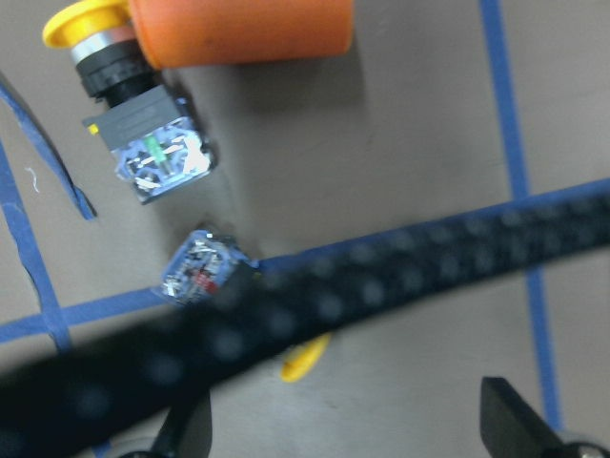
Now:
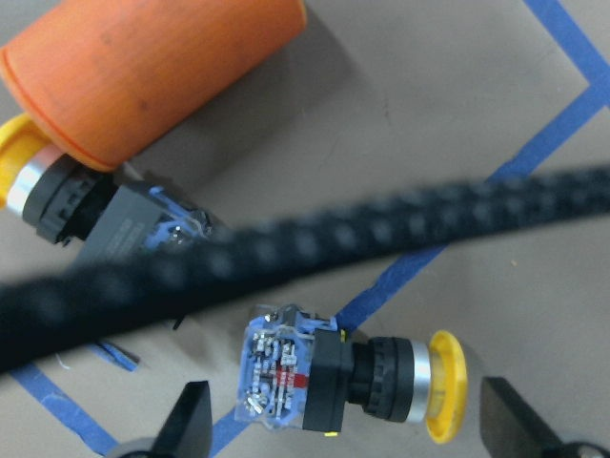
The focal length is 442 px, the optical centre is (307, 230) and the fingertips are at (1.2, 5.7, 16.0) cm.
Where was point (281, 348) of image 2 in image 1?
[211, 258]
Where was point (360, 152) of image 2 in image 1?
[338, 157]
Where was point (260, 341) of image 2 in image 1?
[198, 246]
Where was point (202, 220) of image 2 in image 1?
[202, 141]
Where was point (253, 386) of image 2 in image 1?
[176, 274]
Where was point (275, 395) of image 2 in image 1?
[189, 288]
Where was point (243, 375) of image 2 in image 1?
[172, 265]
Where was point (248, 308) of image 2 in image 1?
[199, 221]
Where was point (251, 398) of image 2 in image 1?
[170, 281]
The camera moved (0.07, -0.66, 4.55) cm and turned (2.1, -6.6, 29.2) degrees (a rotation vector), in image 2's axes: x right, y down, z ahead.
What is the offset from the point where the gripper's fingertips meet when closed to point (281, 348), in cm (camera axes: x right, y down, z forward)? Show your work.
Match in image 1: (211, 258)
Lens distortion: small
Corrected for the turn = (211, 258) rotated by (-2.1, 6.6, -29.2) degrees = (290, 303)
Parallax in y = 303 - 348 = -45 px
Pixels from centre = 303 - 230 = 73 px
Depth = (focal length * move down - pixels from centre * move ahead) / parallax = (442 * (-0.66) - 73 * 4.55) / (-45) = (-291.72 - 332.15) / (-45) = -623.87 / (-45) = 13.9 cm
Right of the camera = (x - centre x) * depth / focal length = (281 - 307) * 13.9 / 442 = -0.8 cm
Down from the camera = (y - centre y) * depth / focal length = (348 - 230) * 13.9 / 442 = 3.7 cm
From the fingertips = (right, down, depth) - fingertips = (-0.8, 3.7, 13.9) - (1.2, 5.7, 16.0) = (-2.0, -2.0, -2.1) cm
If I closed now, would that point be between the fingertips? no
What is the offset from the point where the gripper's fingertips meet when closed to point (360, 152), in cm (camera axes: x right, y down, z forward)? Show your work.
Match in image 1: (338, 157)
Lens distortion: small
Corrected for the turn = (338, 157) rotated by (-2.1, 6.6, -29.2) degrees = (351, 154)
Parallax in x = 351 - 360 = -9 px, too small to triangulate
Depth: about 16.8 cm
Right of the camera = (x - centre x) * depth / focal length = (360 - 307) * 16.8 / 442 = 2.0 cm
Down from the camera = (y - centre y) * depth / focal length = (152 - 230) * 16.8 / 442 = -3.0 cm
From the fingertips = (right, down, depth) - fingertips = (2.0, -3.0, 16.8) - (1.2, 5.7, 16.0) = (0.8, -8.7, 0.8) cm
If I closed now, would that point be between the fingertips? no
